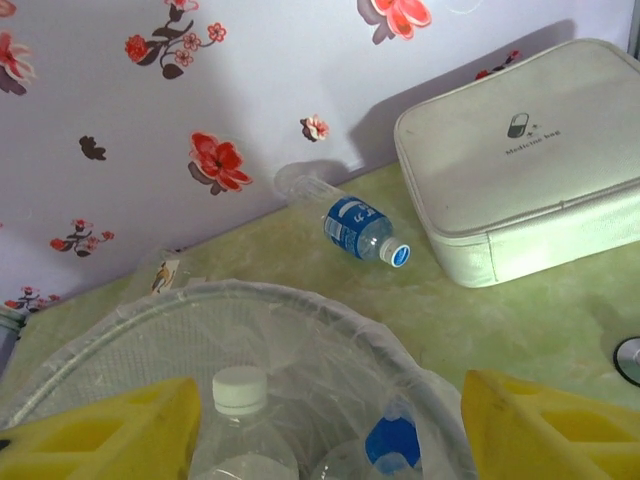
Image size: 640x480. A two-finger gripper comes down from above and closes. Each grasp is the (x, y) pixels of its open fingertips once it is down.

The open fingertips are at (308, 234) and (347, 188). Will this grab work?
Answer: Yes

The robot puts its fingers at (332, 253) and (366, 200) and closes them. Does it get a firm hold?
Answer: Yes

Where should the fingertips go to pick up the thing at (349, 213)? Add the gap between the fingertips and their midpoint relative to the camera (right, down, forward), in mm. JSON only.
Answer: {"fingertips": [[323, 245], [366, 200]], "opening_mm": 84, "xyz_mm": [30, -24, 522]}

